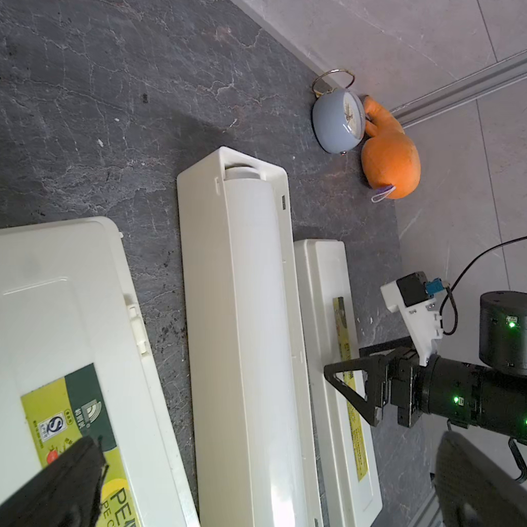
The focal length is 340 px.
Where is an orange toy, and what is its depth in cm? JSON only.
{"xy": [391, 160], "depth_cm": 60.0}
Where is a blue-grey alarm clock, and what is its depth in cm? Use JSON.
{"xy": [337, 111], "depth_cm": 50.4}
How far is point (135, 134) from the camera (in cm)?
29.2
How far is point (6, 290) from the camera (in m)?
0.136
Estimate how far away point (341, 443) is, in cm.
39.5
